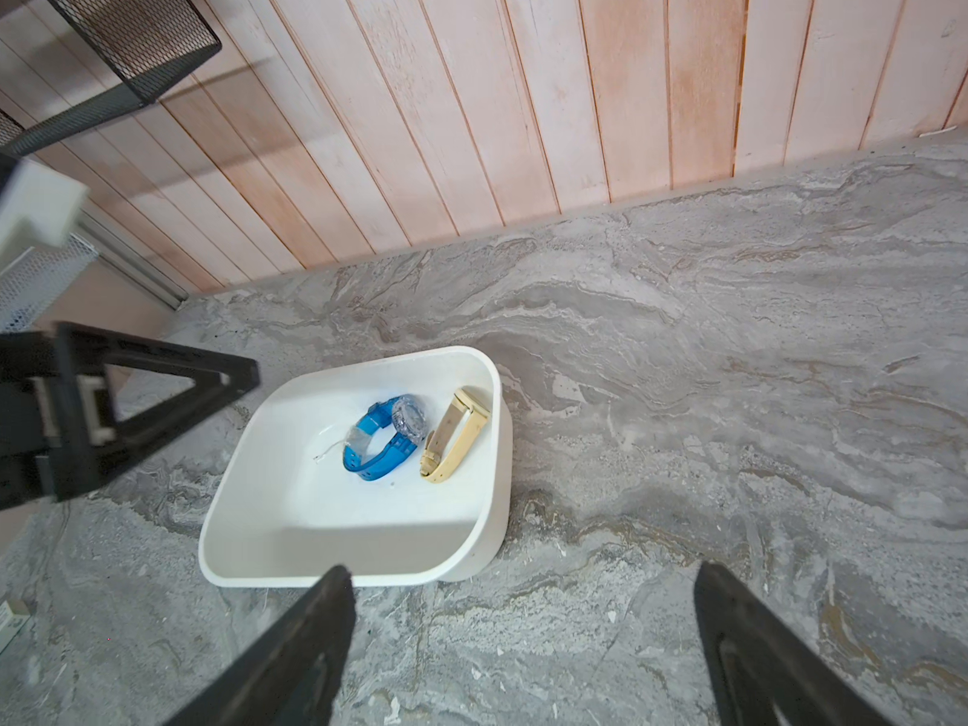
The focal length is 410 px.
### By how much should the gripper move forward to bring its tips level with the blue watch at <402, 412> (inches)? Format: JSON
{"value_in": 9.2}

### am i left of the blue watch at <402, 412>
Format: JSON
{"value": false}

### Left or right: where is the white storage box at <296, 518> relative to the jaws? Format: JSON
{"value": "left"}

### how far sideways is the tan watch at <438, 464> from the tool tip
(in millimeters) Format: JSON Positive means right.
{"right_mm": -78}

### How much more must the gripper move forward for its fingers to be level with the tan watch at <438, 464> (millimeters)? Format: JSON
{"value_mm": 204}

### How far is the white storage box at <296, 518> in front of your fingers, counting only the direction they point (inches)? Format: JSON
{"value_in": 8.2}

